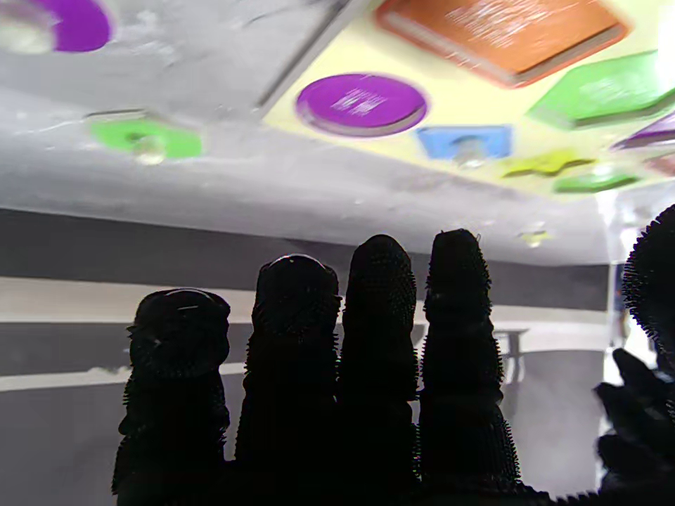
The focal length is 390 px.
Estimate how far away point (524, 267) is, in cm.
85.6
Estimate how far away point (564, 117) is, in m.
0.15
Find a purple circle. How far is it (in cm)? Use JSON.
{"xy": [351, 104], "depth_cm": 14.1}
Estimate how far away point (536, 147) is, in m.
0.18
